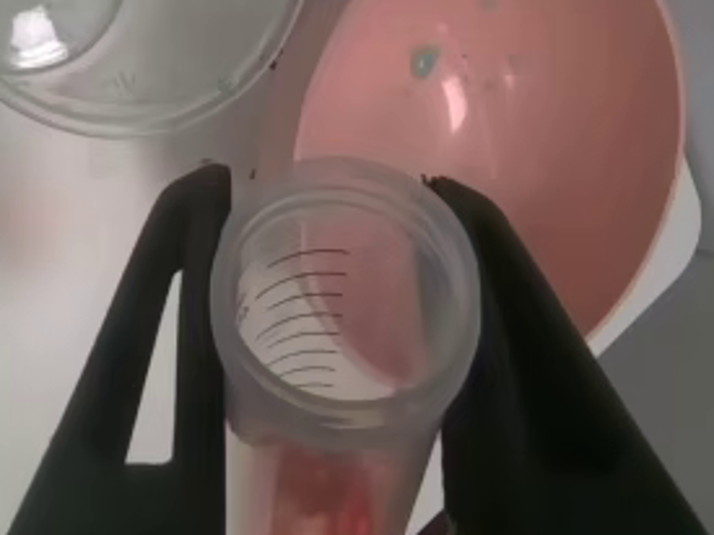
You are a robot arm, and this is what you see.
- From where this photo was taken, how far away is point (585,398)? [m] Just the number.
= 0.090
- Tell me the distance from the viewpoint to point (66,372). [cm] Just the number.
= 27.5
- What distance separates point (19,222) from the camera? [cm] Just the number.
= 25.4
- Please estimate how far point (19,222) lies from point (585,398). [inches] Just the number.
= 8.3
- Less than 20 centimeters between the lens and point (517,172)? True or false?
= false
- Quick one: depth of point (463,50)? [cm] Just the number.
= 31.3
